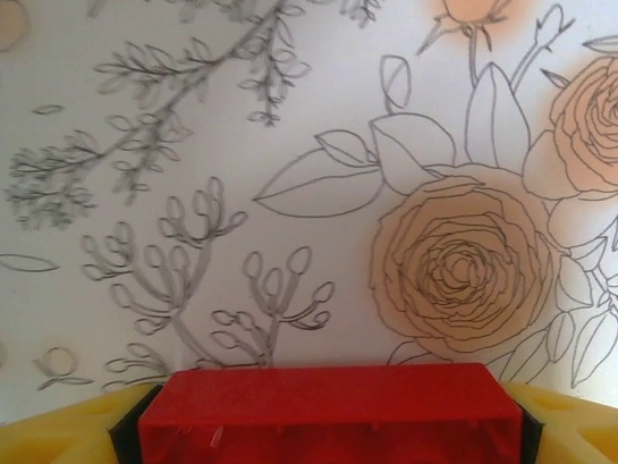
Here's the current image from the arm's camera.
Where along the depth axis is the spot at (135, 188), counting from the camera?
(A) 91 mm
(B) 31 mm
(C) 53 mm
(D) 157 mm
(A) 91 mm
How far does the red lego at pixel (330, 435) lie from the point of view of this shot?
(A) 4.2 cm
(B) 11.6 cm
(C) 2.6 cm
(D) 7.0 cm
(D) 7.0 cm
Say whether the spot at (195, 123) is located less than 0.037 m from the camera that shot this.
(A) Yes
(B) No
(B) No
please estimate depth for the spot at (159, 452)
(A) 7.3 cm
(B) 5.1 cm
(A) 7.3 cm
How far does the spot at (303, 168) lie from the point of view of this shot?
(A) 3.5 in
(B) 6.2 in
(A) 3.5 in
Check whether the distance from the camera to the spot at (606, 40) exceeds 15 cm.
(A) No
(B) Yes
(A) No
